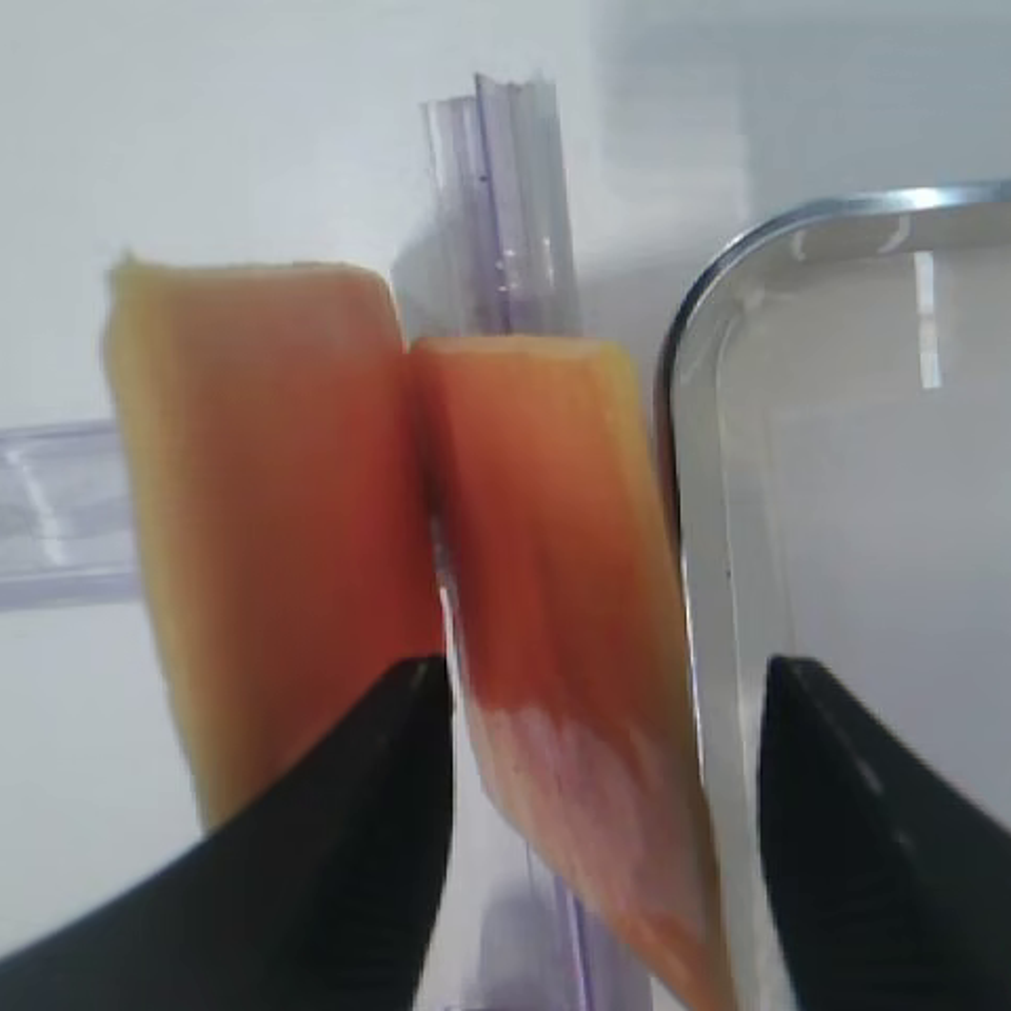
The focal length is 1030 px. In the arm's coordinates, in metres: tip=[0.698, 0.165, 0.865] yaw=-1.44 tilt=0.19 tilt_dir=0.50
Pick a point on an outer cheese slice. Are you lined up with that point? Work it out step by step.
Outer cheese slice: at (262, 571)
Spot straight below the gripper: (607, 697)
Gap right in the image ≈ -0.036 m
Gap up in the image ≈ 0.018 m
Image right, in the arm's axes = (cos(yaw), sin(yaw)) = (cos(-1.44), sin(-1.44)) = (0.130, -0.991)
Image up, in the arm's axes = (-sin(yaw), cos(yaw)) = (0.991, 0.130)
Move = gap right × image right + gap up × image up = -0.036 × (0.130, -0.991) + 0.018 × (0.991, 0.130) = (0.013, 0.038) m
Goal = tip + move = (0.698, 0.165) + (0.013, 0.038) = (0.711, 0.203) m
Length of the move = √(0.013² + 0.038²) = 0.040 m
Lined up (within 0.02 m)? 0.040 ≥ 0.02, so no
